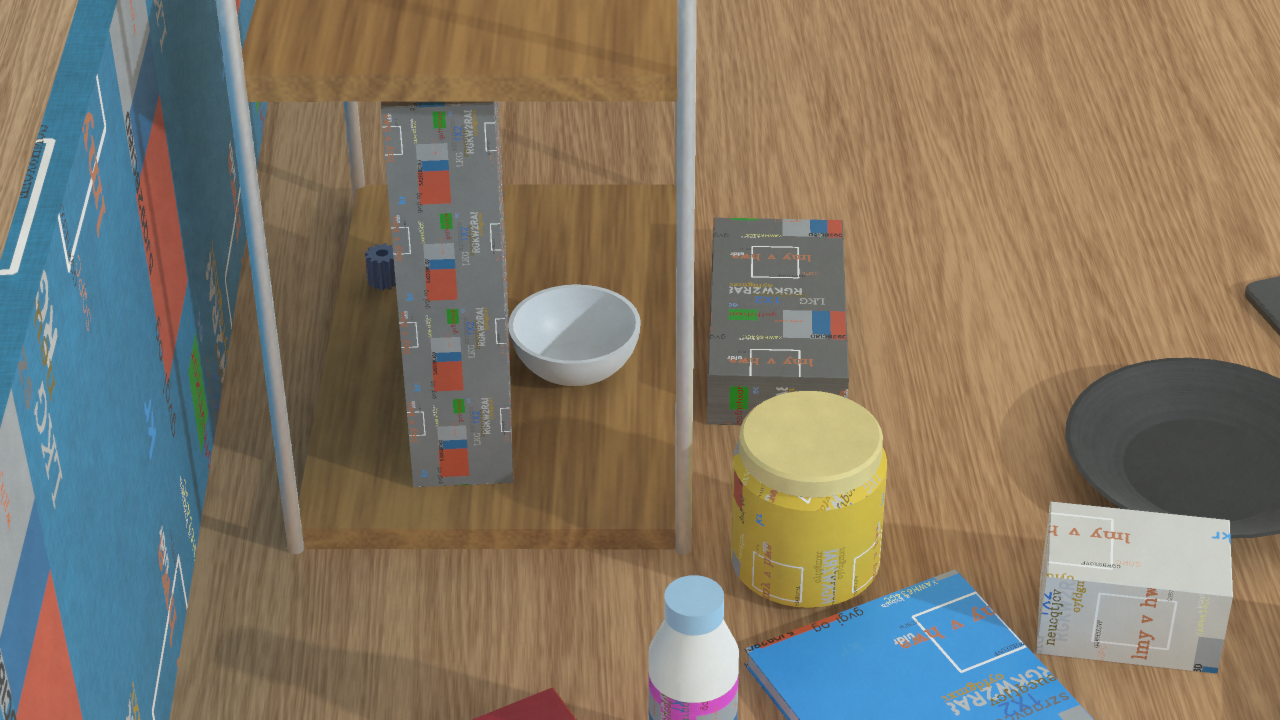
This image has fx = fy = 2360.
- The jar at (808, 499) or the box at (775, 313): which one is farther away from the camera?
= box
- How far is the plate at (1183, 441) from me, looking through this camera in centimetres?
= 147
- How far away from the viewer does pixel (653, 241) sit in centimetres?
= 163
- In this image, which is closer: pixel (726, 32) or pixel (430, 256)?
= pixel (430, 256)
